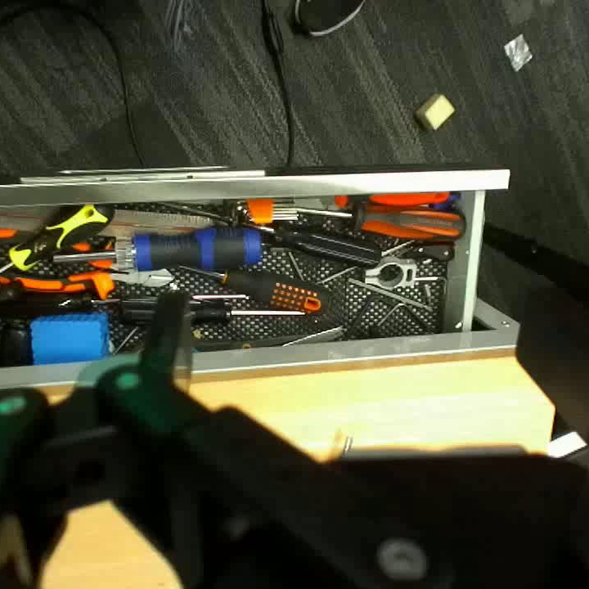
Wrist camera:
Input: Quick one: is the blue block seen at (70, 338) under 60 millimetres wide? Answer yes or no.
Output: yes
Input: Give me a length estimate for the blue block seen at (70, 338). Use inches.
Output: approx. 2.8 inches
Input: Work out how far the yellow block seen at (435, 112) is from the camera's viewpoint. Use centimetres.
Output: approx. 157.3 centimetres
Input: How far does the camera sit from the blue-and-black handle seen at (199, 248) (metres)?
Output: approx. 0.574 metres
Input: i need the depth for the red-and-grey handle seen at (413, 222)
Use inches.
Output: approx. 23.6 inches
